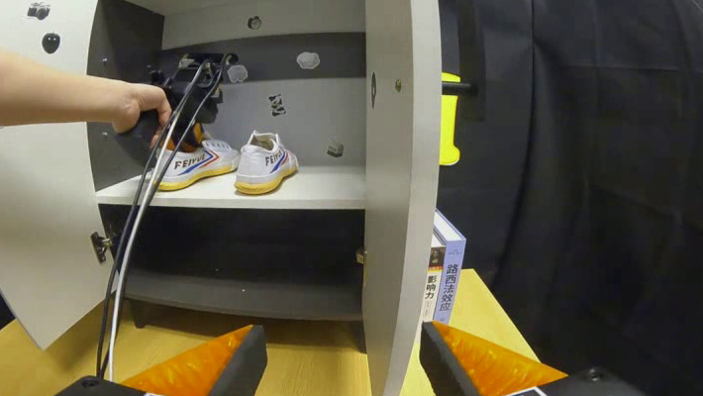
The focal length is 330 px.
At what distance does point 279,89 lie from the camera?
0.63m

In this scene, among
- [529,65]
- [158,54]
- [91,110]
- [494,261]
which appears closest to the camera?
[91,110]

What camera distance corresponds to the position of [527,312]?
0.94 m

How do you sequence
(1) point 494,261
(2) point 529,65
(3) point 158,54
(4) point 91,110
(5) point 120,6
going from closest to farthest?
1. (4) point 91,110
2. (5) point 120,6
3. (3) point 158,54
4. (2) point 529,65
5. (1) point 494,261

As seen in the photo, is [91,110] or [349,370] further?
[349,370]

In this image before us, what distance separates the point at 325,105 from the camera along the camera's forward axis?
645 millimetres

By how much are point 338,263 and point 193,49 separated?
2.097 ft

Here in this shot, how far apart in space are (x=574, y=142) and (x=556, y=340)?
2.371 ft

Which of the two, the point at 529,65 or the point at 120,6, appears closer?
the point at 120,6

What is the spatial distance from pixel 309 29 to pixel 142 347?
82.8 centimetres

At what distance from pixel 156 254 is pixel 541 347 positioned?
3.998ft

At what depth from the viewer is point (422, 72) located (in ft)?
0.46

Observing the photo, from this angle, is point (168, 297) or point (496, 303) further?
point (496, 303)

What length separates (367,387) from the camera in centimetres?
43.2

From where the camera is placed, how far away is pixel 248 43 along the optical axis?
1.962ft

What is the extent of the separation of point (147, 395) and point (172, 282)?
0.53 m

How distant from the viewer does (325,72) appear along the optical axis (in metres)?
0.62

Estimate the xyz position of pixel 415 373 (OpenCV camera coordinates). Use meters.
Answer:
(0.114, 0.345, 0.461)

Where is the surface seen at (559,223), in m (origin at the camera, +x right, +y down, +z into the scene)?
(0.647, 0.093, 0.822)

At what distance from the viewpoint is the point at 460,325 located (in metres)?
0.59

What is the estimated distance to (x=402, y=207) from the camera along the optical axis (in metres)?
0.18

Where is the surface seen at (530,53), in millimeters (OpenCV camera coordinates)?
(606, -538, 828)

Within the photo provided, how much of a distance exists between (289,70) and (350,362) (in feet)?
2.20
